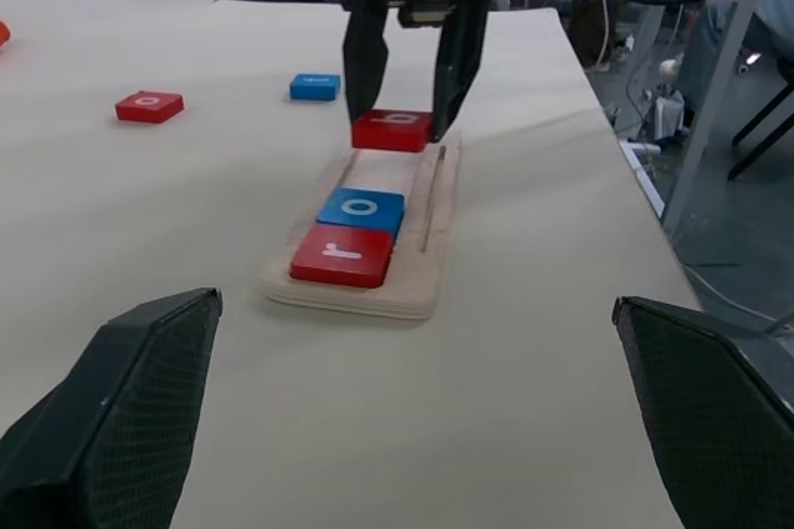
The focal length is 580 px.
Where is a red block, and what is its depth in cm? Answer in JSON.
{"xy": [391, 131], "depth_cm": 24.8}
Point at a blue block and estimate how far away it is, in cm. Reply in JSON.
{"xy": [351, 206], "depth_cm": 23.9}
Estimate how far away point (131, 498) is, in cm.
6.6
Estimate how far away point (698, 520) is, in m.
0.08
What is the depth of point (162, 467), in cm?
7.4
